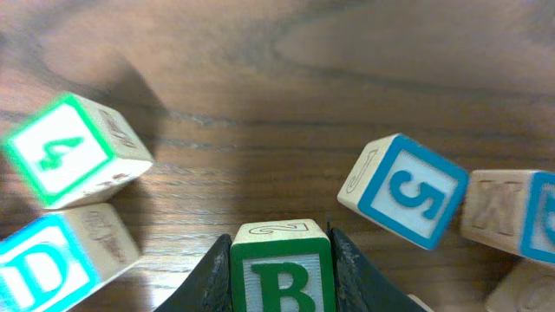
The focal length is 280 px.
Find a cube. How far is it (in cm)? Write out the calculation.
Location: (403, 189)
Opposite edges: (383, 226), (426, 149)
Apparent size = √((426 − 383)² + (226 − 149)²) = 88 px
Real size ≈ 3.0 cm
Depth = focal length × real size ÷ apparent size = 280 × 3.0 ÷ 88 = 9.5 cm
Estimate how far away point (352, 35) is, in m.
0.133
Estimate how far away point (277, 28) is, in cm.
13.3
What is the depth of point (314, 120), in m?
0.130
